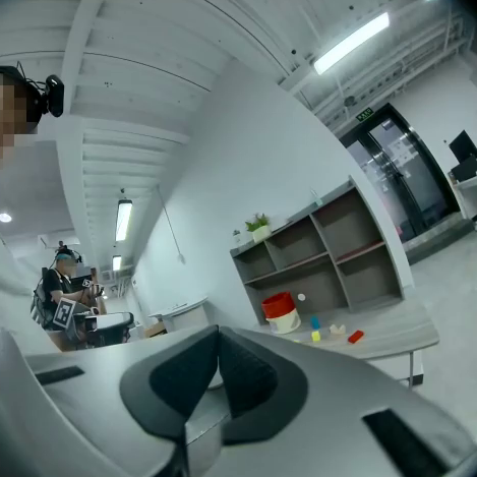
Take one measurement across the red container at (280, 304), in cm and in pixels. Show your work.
Actual size: about 17.3 cm
Edges: (264, 312), (292, 298)
Size in the image = sqrt((292 - 264)^2 + (312 - 298)^2) = 31 px
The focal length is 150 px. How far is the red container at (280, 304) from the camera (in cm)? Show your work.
Depth = focal length * actual size / size in the image = 150 * 17.3 / 31 = 83.7 cm
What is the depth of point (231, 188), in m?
1.202
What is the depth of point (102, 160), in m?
1.424
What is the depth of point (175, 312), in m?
1.140
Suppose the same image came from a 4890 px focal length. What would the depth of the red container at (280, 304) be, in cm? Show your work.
Depth = focal length * actual size / size in the image = 4890 * 17.3 / 31 = 2728.9 cm
